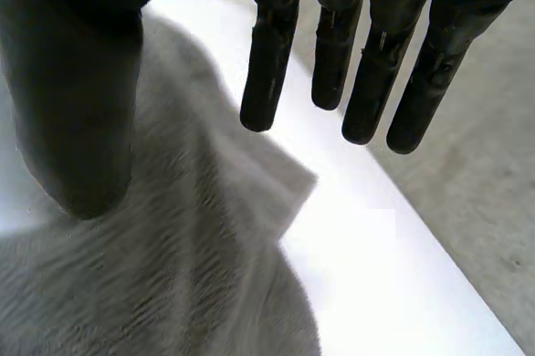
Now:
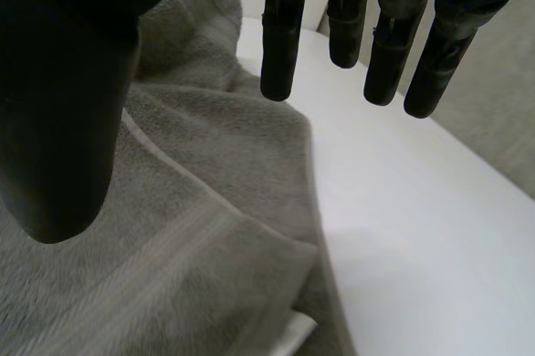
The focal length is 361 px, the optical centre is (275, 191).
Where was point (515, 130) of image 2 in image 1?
[419, 157]
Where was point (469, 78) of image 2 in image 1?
[390, 99]
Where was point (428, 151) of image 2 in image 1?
[342, 161]
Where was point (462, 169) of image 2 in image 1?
[368, 184]
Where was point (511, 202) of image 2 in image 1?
[404, 221]
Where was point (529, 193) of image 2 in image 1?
[419, 215]
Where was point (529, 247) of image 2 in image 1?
[410, 266]
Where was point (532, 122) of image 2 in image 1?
[434, 153]
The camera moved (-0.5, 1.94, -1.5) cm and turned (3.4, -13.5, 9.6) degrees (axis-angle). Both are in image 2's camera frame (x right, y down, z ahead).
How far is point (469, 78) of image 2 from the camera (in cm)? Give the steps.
In image 1: (390, 99)
Lens distortion: small
With the camera's turn undone = (390, 99) rotated by (-3.4, 13.5, -9.6) degrees = (472, 86)
Shift in y = 86 - 78 = 8 px, too small to triangulate
Depth by eye ≈ 64.0 cm
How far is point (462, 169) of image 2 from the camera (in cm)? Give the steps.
In image 1: (368, 184)
Lens distortion: small
With the camera's turn undone = (368, 184) rotated by (-3.4, 13.5, -9.6) degrees = (465, 181)
Shift in y = 181 - 169 = 12 px
Pixels from centre = 181 - 191 = -10 px
Depth = (focal length × move down - pixels from centre × move ahead) / shift = (361 × 1.94 - (-10) × (-1.5)) / 12 = (700.34 - 15) / 12 = 685.34 / 12 = 57.1 cm
